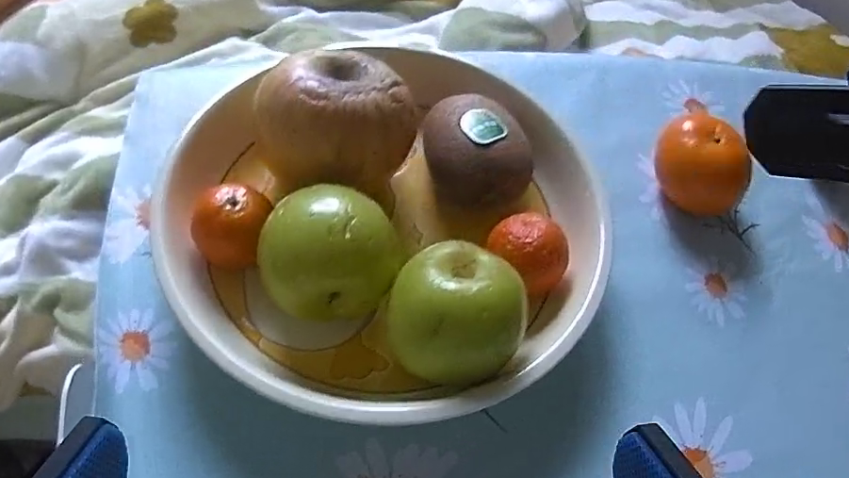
### Which 3D move takes the cream ceramic fruit bowl at (332,372) to the green apple at (458,304), stated as camera left/right, up/down and forward/back distances?
(A) left by 5 cm, up by 3 cm, back by 3 cm
(B) right by 5 cm, down by 3 cm, back by 3 cm
(C) left by 5 cm, down by 3 cm, back by 3 cm
(D) right by 5 cm, up by 3 cm, back by 3 cm
D

### left or right: which way does the cream ceramic fruit bowl at (332,372) go to reach the kiwi at (479,156)?
(A) left
(B) right
B

### Which way, up or down in the image, would the green apple at (458,304) have to slide to end up at the kiwi at (479,156)?
(A) up
(B) down
A

### Is the kiwi at (479,156) over 2 cm wide?
(A) No
(B) Yes
B

